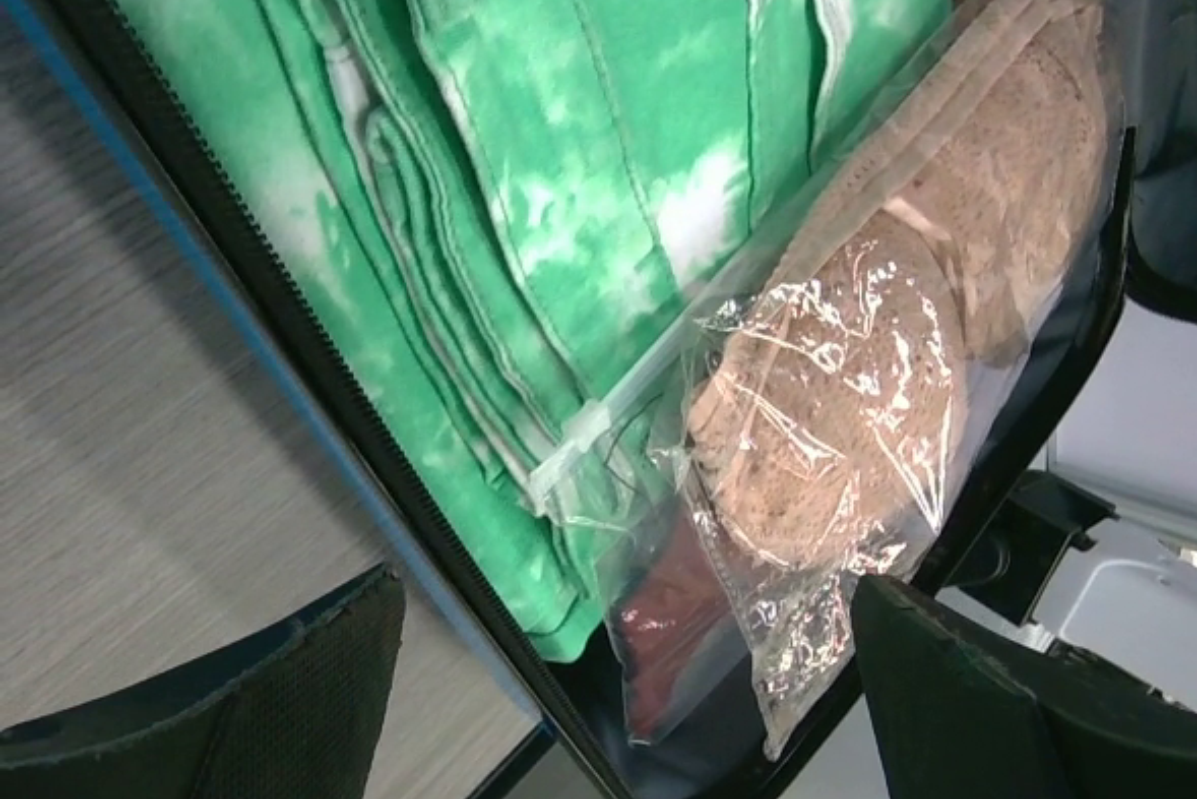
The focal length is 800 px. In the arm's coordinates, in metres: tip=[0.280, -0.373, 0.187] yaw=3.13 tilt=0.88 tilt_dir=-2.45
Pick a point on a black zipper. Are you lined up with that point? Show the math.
Black zipper: pixel (155, 123)
Going straight down, the gripper lands at: (439, 481)
Error right in the picture ≈ -0.054 m
Error up in the picture ≈ 0.078 m
Picture right, in the arm's axes = (cos(yaw), sin(yaw)) = (cos(3.13), sin(3.13)) = (-1.000, 0.012)
Picture up, in the arm's axes = (-sin(yaw), cos(yaw)) = (-0.012, -1.000)
Move = error right × picture right + error up × picture up = -0.054 × (-1.000, 0.012) + 0.078 × (-0.012, -1.000) = (0.053, -0.079) m
New position = tip + move = (0.280, -0.373) + (0.053, -0.079) = (0.333, -0.452) m
Length of the move = √(0.053² + (-0.079)²) = 0.095 m
Lined up (within 0.02 m)? 0.095 ≥ 0.02, so no
